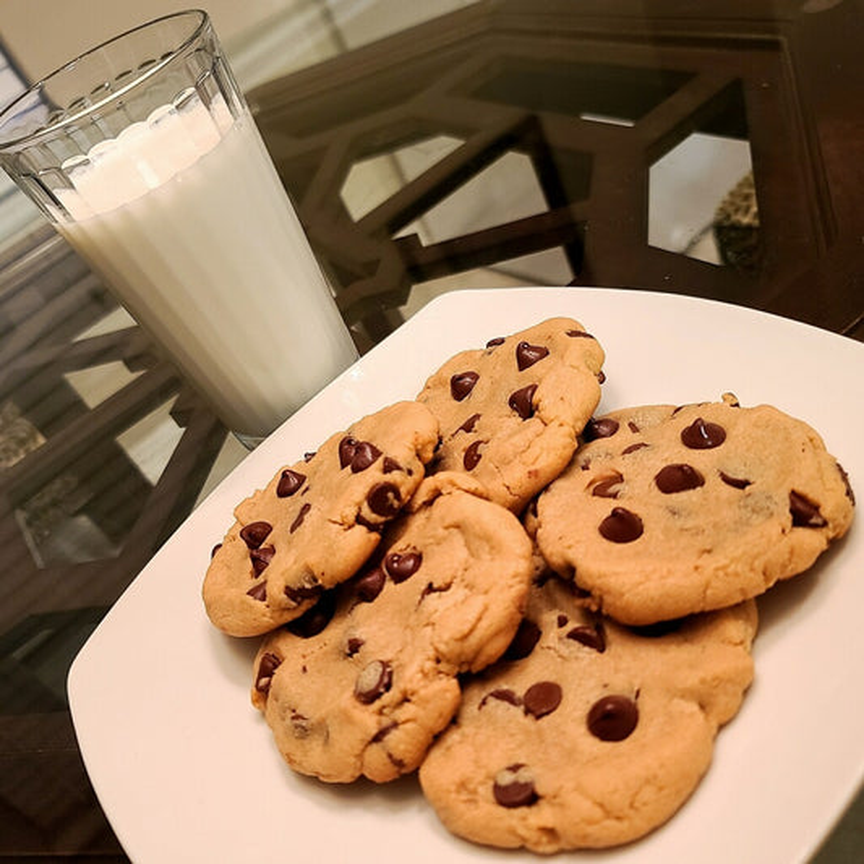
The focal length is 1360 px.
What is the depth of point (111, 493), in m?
0.523
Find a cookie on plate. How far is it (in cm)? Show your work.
Position in the image: (589, 727)
Edge pixels: (436, 811), (754, 633)
Size in pixels = sqrt((754 - 436)^2 + (811 - 633)^2) = 364 px
Physical size ≈ 8.3 cm
Depth = focal length * physical size / size in pixels = 1360 * 8.3 / 364 = 31.0 cm
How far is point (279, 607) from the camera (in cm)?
35.7
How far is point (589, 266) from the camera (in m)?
0.495
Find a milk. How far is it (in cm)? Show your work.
Position in the image: (209, 258)
Edge pixels: (125, 132), (303, 401)
Size in pixels = sqrt((303 - 125)^2 + (401 - 132)^2) = 323 px
Physical size ≈ 10.4 cm
Depth = focal length * physical size / size in pixels = 1360 * 10.4 / 323 = 43.8 cm
